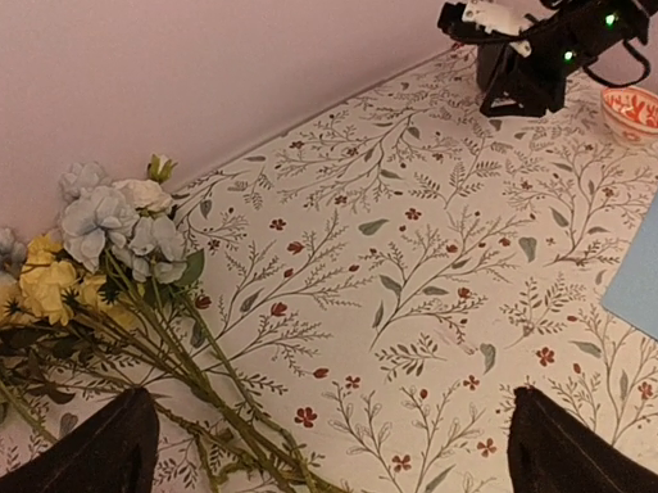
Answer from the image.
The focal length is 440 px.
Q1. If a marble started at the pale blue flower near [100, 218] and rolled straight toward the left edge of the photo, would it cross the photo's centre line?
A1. no

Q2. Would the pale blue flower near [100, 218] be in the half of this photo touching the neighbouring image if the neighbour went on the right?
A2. no

